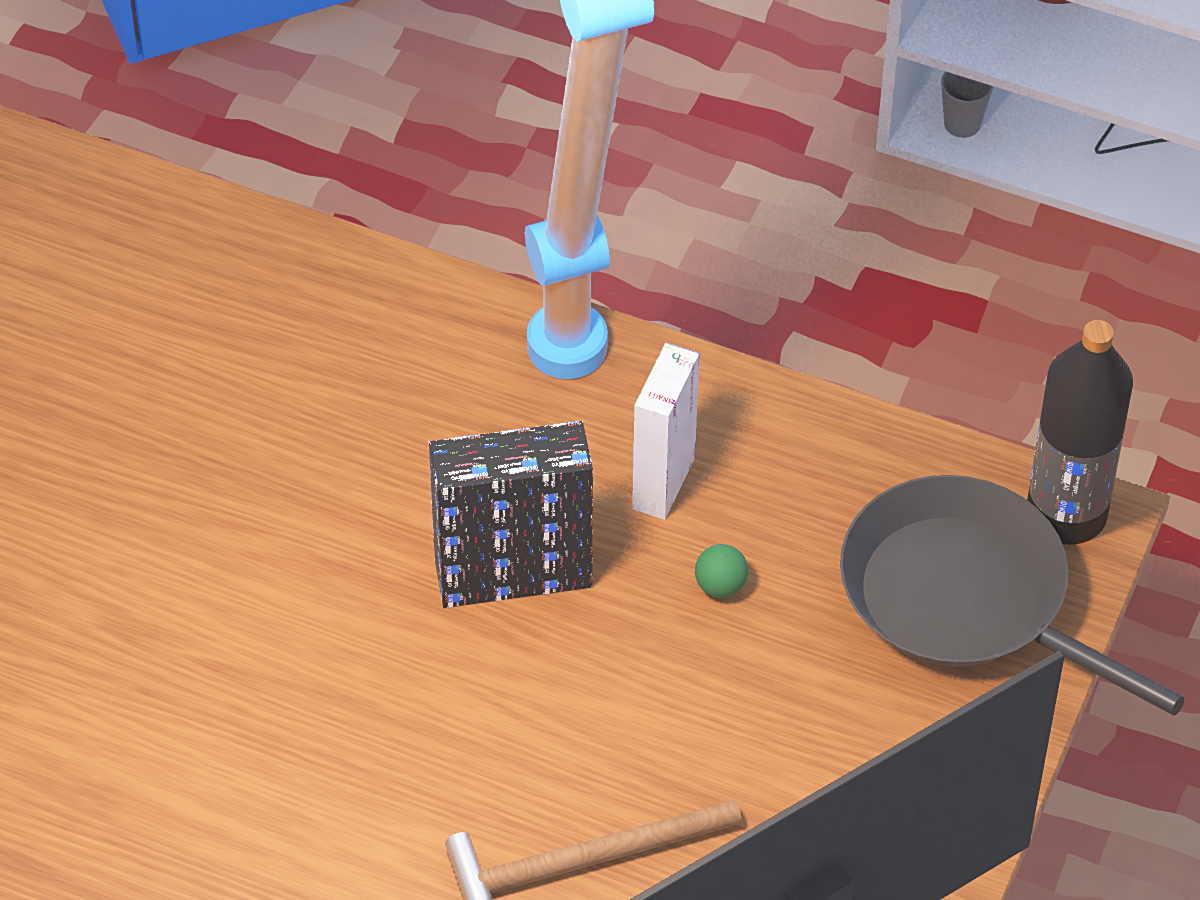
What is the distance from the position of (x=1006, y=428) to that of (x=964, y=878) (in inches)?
51.30

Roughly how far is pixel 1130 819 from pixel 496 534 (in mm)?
1055

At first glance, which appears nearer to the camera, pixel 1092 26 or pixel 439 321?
pixel 439 321

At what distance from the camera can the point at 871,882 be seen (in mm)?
3604

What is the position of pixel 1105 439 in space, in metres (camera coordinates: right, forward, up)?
(0.522, 3.936, 0.011)

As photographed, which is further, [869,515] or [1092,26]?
[1092,26]

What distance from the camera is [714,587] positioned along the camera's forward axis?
4.001 m

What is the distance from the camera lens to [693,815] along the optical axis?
12.620 feet

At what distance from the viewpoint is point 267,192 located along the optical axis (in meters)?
5.175

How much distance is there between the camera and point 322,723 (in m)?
3.940

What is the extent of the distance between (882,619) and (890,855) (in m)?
0.477

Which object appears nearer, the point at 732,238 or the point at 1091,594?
the point at 1091,594

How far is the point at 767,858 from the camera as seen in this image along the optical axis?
3429mm

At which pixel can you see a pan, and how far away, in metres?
[968, 578], 4.048 metres

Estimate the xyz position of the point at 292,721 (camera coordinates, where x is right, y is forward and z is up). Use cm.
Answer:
(-31.8, 394.1, -28.0)

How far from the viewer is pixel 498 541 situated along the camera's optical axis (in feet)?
12.945

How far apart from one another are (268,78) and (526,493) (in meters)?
1.567

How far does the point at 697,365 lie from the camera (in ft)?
13.150
